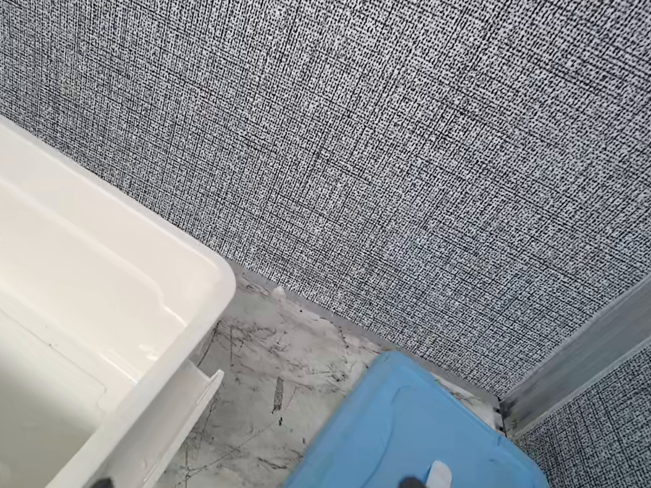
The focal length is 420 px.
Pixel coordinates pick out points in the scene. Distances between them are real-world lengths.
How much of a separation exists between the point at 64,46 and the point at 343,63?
369mm

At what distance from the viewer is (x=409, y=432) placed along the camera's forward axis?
0.490 meters

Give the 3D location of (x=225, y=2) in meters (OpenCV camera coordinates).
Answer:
(-0.116, -0.255, 0.468)

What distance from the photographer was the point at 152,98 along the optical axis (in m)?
0.533

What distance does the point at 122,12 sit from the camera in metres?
0.487

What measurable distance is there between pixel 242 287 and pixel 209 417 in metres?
0.192

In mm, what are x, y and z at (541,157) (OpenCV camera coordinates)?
(229, -87, 502)

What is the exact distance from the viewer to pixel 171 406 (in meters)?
0.249

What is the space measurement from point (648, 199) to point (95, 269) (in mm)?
576

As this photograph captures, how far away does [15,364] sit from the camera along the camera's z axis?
0.348m

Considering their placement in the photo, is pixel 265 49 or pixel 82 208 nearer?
pixel 82 208

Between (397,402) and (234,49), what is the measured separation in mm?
442

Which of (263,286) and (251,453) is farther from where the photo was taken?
(263,286)

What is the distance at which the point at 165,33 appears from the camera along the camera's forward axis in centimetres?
49.3

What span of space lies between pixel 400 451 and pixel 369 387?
0.244ft

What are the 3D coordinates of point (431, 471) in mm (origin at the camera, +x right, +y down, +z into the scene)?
(111, 231, 462)

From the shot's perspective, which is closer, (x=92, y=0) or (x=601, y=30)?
(x=601, y=30)

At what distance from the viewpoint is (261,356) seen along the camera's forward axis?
0.489 m

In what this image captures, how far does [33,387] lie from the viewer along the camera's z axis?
340mm

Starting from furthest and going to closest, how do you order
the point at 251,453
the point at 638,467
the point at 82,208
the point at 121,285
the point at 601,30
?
the point at 638,467, the point at 601,30, the point at 251,453, the point at 121,285, the point at 82,208

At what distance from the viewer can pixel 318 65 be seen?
1.603 ft

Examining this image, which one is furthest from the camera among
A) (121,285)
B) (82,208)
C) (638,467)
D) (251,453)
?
(638,467)

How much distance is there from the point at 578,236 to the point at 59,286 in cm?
58.3
